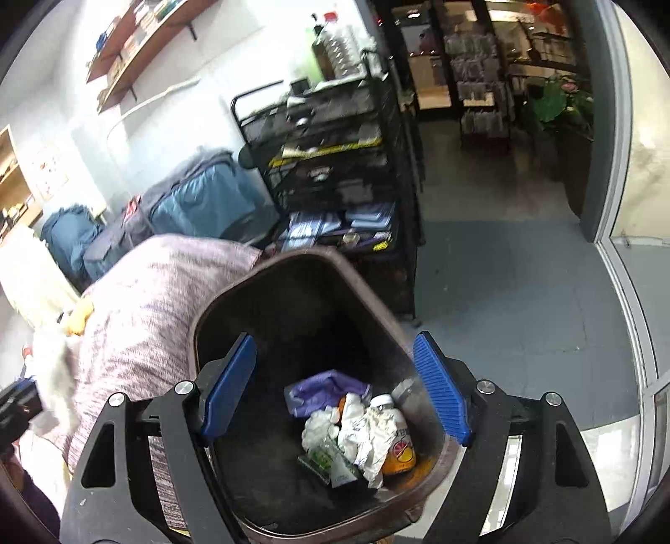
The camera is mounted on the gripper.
Work out how far the purple wrapper @ (323, 389) is from the camera's viewpoint. Estimated at 16.2 inches.
Find the distance between the orange-labelled bottle @ (398, 444) and the camera. That's 12.8 inches.
Report the point-to-point distance between point (197, 299) and point (411, 459). Best guess: 15.8 inches.
How far does the camera sit from point (531, 178)? Looks like 55.4 inches.
i need the depth for point (264, 352) 14.7 inches from the camera.
Does point (411, 459) fall at a range of less than 20 inches from the camera? Yes
Which one's nearer, point (494, 392) or point (182, 134)? Point (494, 392), it seems.
